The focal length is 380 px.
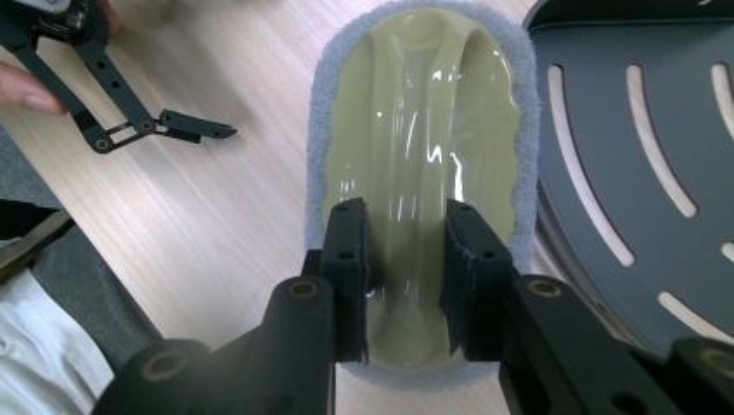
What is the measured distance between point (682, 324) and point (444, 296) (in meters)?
0.19

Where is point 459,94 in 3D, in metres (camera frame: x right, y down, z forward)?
(0.026, -0.031, 0.105)

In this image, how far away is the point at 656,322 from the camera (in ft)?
0.67

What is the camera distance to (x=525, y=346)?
0.211 ft

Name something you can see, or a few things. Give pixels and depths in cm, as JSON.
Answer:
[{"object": "worktop", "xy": [234, 215], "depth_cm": 24.3}, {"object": "dark slotted tray", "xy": [639, 156], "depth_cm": 20.2}]

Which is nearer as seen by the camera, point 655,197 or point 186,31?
point 655,197

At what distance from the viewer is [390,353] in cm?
9.3

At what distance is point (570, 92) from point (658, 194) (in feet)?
0.24

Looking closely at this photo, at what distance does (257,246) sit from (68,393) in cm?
24.6

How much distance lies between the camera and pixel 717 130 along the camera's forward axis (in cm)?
19.6

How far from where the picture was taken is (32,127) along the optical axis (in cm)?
26.5

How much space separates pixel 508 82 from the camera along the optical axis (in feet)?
0.35

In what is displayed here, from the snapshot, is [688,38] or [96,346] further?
[96,346]

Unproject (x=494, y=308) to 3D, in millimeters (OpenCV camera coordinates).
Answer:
(26, 21, 77)

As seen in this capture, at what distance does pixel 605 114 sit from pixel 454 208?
162 millimetres

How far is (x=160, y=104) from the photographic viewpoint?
0.818 ft

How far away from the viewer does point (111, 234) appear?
10.15 inches

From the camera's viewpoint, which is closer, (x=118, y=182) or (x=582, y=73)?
(x=582, y=73)
